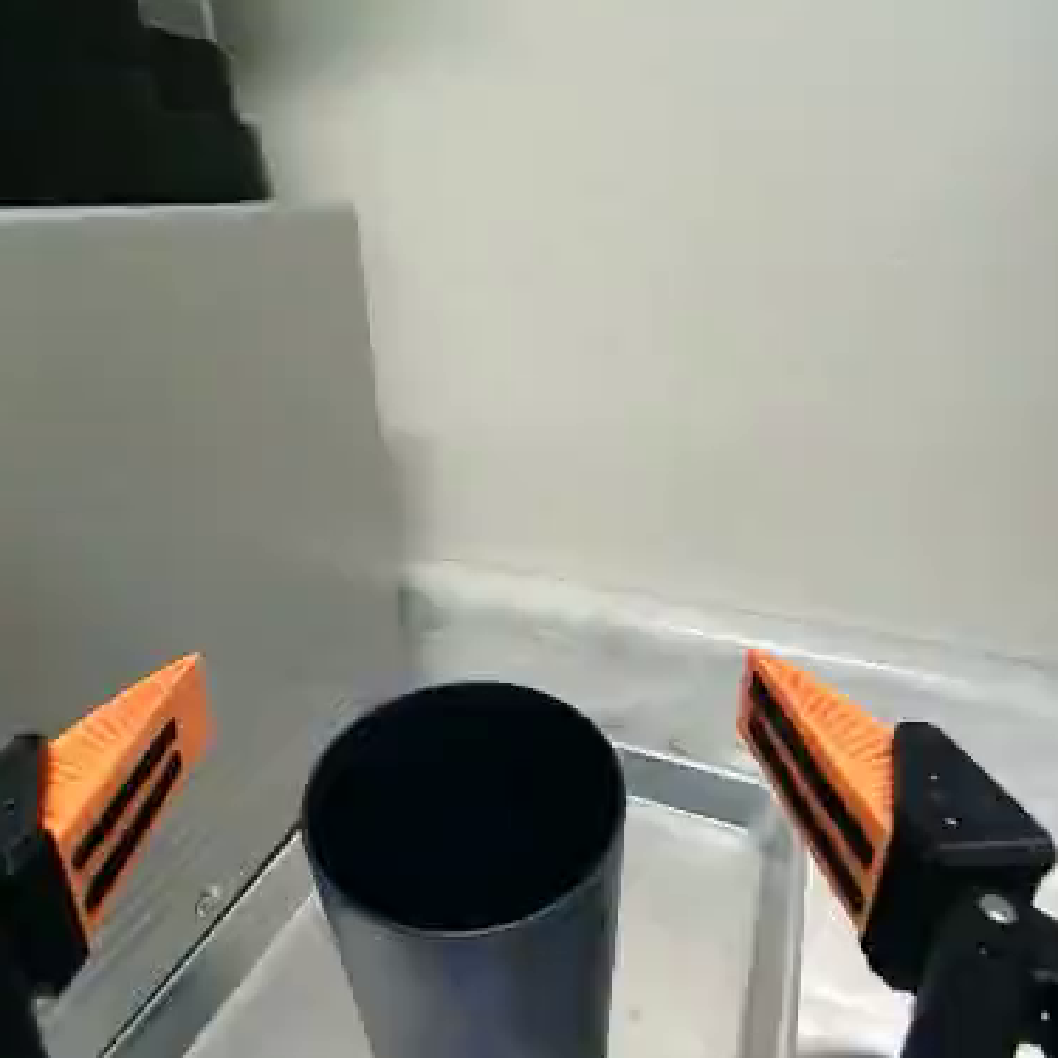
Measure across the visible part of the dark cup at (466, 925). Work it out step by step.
Actual size ≈ 7.1 cm
Opposite edges: (331, 925), (616, 925)
Size in the image = 616 - 331 = 285 px
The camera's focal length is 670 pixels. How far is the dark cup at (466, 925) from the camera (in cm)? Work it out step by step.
Distance from the camera = focal length * actual size / size in the image = 670 * 7.1 / 285 = 16.7 cm
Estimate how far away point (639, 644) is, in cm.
40.1
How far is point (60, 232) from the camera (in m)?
0.201
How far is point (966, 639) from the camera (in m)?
0.345
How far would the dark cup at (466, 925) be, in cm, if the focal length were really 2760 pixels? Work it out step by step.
Distance from the camera = focal length * actual size / size in the image = 2760 * 7.1 / 285 = 68.8 cm
